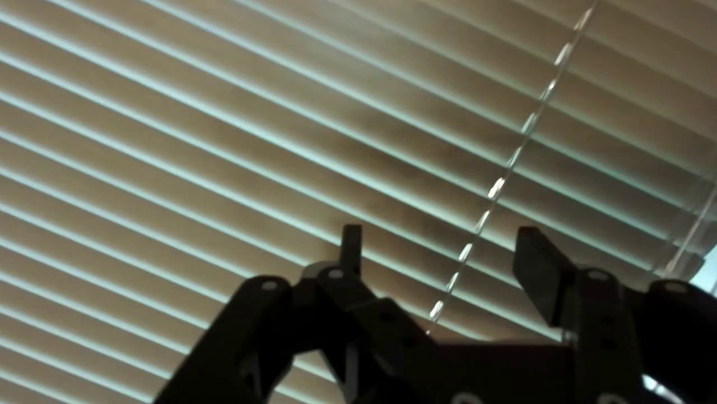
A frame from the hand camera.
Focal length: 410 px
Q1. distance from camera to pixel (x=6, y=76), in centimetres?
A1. The depth is 21.9 cm.

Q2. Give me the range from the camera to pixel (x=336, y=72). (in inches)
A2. Somewhere near 8.5 in.

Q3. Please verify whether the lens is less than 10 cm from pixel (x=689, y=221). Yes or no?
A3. no

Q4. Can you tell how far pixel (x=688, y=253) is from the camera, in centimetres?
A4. Roughly 23.0 cm from the viewpoint.

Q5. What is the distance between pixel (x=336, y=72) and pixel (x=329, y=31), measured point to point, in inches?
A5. The distance is about 0.8 in.

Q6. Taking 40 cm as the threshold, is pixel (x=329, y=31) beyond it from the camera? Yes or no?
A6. no

